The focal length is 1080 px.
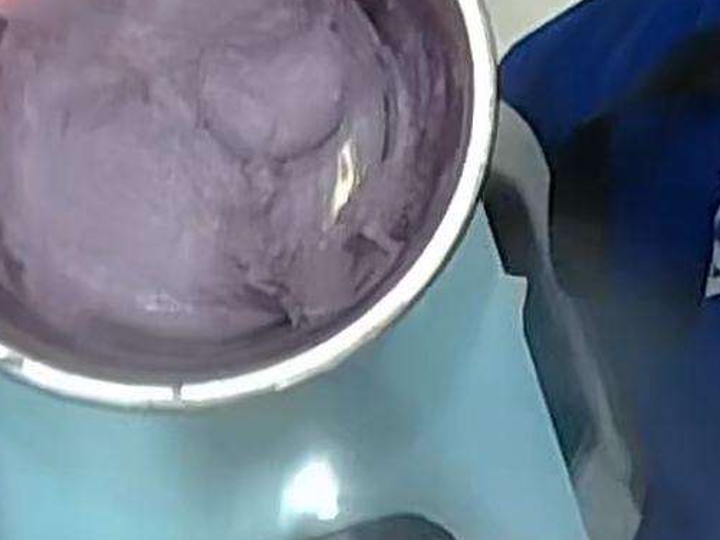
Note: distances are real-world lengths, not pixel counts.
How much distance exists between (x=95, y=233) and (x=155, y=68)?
3.63 inches

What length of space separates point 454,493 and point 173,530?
0.134m

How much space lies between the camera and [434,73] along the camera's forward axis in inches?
19.92

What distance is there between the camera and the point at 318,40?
52.9cm

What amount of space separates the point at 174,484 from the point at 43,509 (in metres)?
0.060

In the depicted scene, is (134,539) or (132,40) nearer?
(134,539)

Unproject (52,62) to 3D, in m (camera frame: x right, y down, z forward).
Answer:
(-0.159, -0.107, 0.545)

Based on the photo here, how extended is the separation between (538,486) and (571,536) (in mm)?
27

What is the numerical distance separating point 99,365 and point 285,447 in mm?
122

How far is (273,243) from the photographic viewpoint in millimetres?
538

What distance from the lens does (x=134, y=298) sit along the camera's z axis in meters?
0.532

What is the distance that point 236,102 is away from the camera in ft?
1.712

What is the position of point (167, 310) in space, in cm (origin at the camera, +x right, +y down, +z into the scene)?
(-9.5, 2.0, 53.3)

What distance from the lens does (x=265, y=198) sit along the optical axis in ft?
1.790

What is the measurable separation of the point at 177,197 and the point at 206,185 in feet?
0.052

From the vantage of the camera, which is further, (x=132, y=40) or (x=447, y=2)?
(x=132, y=40)

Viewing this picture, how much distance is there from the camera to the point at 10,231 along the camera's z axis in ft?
1.722

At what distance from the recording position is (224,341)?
53.2cm

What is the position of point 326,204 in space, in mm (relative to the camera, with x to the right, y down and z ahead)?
(-17, -34, 551)

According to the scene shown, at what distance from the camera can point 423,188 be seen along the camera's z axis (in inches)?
19.50
